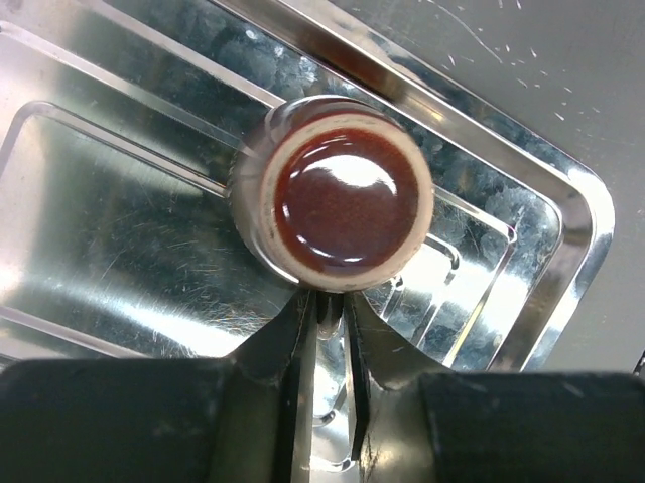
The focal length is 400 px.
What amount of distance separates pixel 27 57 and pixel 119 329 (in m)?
0.113

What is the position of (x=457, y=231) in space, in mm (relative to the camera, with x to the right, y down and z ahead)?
(63, -5, 191)

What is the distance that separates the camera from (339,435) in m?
0.201

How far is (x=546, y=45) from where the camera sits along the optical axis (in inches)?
7.16

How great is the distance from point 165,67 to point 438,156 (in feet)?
0.403

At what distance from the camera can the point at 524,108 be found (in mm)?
186

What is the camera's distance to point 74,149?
156mm

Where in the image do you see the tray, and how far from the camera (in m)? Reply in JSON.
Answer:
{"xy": [564, 201], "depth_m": 0.194}

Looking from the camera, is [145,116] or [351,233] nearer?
[351,233]

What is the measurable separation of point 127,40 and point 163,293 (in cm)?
10.3

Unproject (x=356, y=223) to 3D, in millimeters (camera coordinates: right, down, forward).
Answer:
(7, -5, 99)

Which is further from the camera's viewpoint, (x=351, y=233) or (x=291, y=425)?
(x=351, y=233)

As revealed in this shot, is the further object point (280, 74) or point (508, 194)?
point (508, 194)

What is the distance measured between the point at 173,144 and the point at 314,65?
0.067m

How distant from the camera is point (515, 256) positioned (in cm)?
19.9

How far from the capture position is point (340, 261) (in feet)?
0.326

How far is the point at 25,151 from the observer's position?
15.3 cm

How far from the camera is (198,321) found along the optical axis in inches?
6.99
